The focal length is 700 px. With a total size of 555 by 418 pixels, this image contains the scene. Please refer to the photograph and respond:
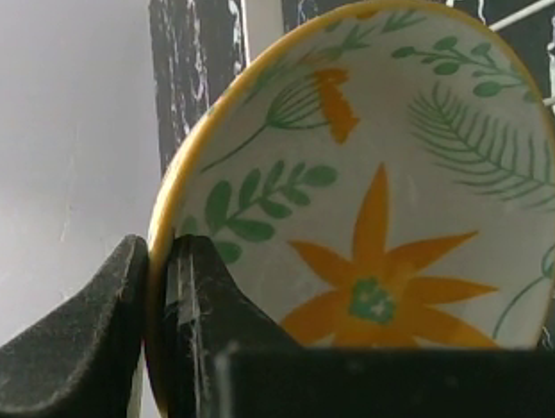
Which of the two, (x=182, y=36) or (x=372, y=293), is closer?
(x=372, y=293)

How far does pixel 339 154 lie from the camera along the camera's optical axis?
6.95 inches

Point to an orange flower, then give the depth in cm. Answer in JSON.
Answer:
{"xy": [379, 217], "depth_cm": 18.5}

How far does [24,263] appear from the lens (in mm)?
920

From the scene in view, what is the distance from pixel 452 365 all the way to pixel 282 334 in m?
0.060

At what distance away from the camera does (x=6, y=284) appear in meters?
0.911

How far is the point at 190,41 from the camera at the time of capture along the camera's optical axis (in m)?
0.772

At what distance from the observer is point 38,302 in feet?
3.031

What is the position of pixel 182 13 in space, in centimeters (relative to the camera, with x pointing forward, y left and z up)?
(79.3, 10.9, 22.6)

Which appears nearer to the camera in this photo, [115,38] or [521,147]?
[521,147]

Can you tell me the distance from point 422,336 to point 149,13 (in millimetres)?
903

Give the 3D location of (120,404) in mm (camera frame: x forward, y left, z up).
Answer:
(98, 22, -27)

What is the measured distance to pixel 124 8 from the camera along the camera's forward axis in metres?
0.988

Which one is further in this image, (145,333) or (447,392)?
(145,333)

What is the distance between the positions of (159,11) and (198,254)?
863 millimetres

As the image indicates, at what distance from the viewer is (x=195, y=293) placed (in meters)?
0.106

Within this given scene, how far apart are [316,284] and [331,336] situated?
1.3cm

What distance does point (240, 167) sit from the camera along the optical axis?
0.164 metres
